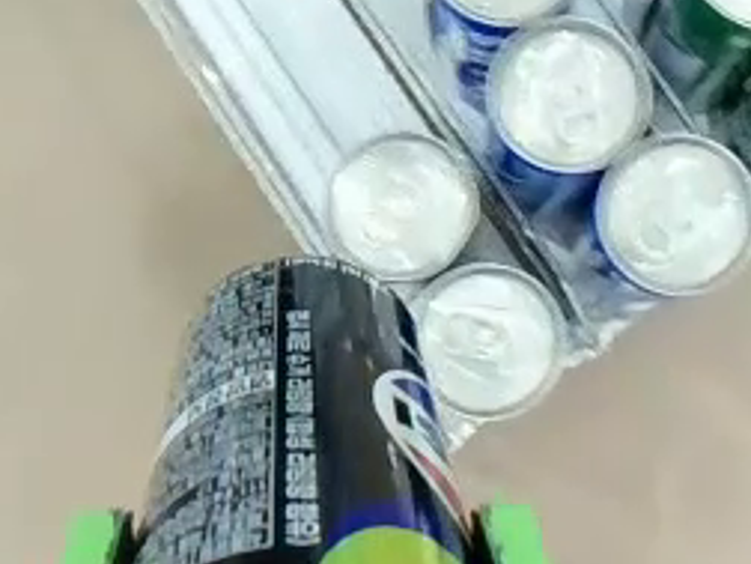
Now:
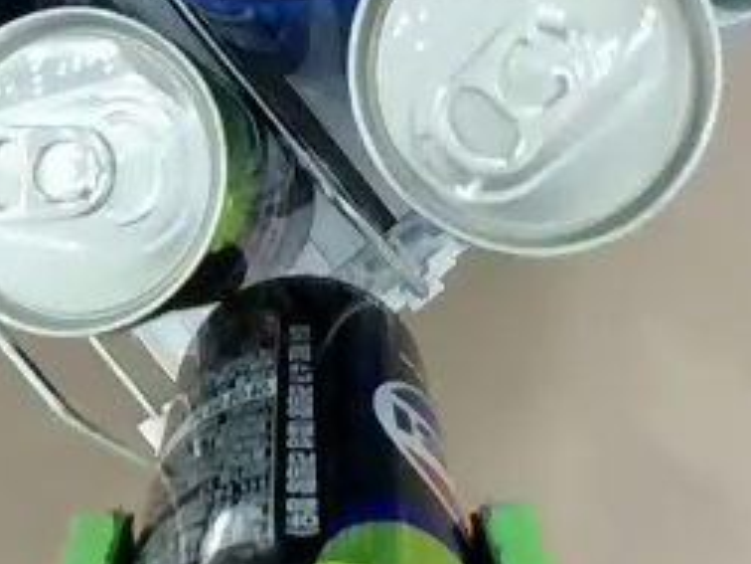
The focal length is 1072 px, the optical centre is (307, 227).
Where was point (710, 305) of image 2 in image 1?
out of view
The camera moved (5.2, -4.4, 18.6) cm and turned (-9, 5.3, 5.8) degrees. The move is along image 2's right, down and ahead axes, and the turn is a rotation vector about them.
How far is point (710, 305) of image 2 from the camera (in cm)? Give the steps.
In image 1: out of view, so can't triangulate
Estimated depth ≈ 28.5 cm
